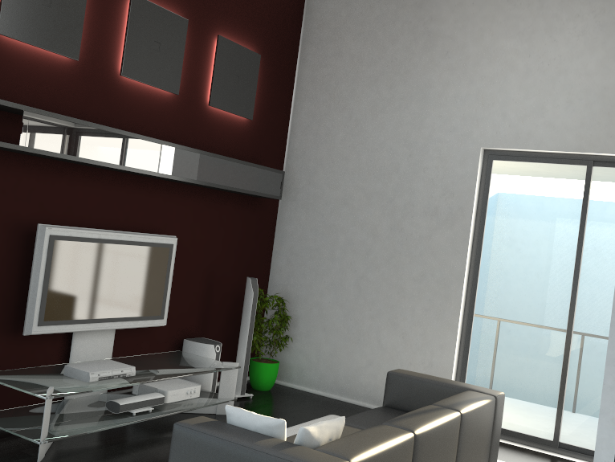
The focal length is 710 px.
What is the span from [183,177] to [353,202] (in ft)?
6.65

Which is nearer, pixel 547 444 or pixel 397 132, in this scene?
pixel 547 444

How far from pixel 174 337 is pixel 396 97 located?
326 centimetres

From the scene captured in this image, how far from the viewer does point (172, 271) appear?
20.9 ft

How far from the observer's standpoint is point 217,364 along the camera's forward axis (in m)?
6.32

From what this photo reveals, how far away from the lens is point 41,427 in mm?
4926

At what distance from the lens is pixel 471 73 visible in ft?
22.6

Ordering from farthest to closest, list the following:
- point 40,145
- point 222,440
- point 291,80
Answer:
point 291,80, point 40,145, point 222,440

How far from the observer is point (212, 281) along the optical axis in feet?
23.4

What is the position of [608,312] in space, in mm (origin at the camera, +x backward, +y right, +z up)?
(-6195, 2653, -716)

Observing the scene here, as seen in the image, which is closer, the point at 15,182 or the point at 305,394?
the point at 15,182

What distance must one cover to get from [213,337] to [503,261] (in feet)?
9.74

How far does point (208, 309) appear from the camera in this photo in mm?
7140

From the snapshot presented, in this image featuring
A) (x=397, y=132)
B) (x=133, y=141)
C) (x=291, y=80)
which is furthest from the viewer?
(x=291, y=80)

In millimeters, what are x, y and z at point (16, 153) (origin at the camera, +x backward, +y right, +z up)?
(-5153, -2073, 550)

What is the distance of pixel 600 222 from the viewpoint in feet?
20.6

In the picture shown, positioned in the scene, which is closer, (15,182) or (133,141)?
(15,182)

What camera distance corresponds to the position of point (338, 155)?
25.0ft

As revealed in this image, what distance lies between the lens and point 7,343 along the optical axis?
5264 mm

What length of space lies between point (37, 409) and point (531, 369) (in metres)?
4.21

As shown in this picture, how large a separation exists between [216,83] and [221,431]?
4.09m

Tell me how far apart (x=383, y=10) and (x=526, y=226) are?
274 centimetres

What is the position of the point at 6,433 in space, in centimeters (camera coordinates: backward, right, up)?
(-514, -213, -143)
